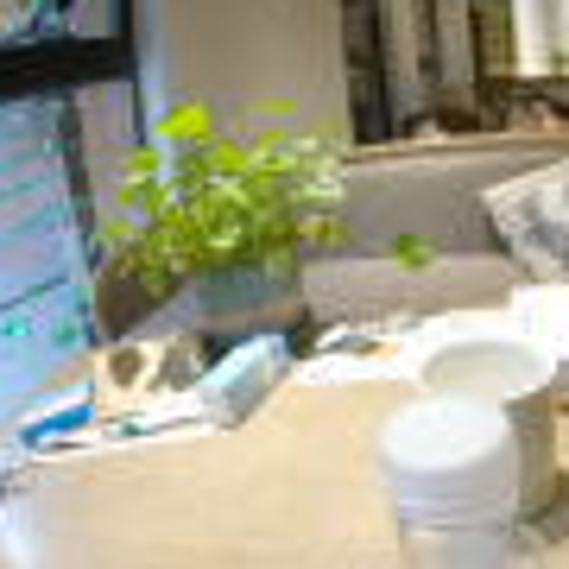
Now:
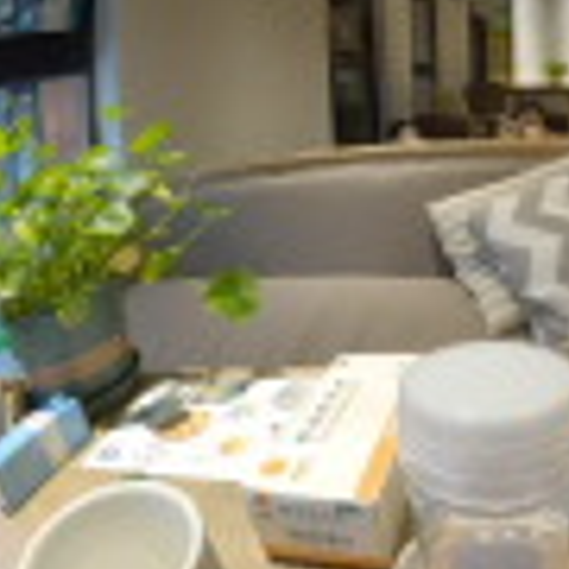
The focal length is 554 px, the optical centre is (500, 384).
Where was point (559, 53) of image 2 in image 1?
[560, 43]
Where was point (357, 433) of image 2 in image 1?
[560, 326]
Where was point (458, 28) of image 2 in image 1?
[458, 22]
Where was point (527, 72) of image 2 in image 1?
[530, 63]
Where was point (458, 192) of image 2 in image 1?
[506, 180]
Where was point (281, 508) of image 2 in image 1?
hidden
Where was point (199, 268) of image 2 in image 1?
hidden
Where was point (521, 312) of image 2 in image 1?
out of view
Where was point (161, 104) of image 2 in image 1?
[202, 106]
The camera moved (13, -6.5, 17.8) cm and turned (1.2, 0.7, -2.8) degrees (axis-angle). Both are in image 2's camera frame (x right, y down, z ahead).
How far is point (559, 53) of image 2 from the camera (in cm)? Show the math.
Same point in image 1: (560, 43)
Lens distortion: too large to triangulate
Depth: about 430.3 cm
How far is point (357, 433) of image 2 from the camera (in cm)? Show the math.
Same point in image 1: (560, 326)
Lens distortion: small
Corrected for the turn = (560, 326) rotated by (-1.2, -0.7, 2.8) degrees = (556, 341)
Parallax in x = 556 - 357 = 199 px
Pixels from centre = 556 - 500 = 56 px
Depth = (focal length * move right - pixels from centre * move ahead) / parallax = (554 * 13 - 56 * 17.8) / 199 = (7202 - 996.8) / 199 = 6205.2 / 199 = 31.2 cm
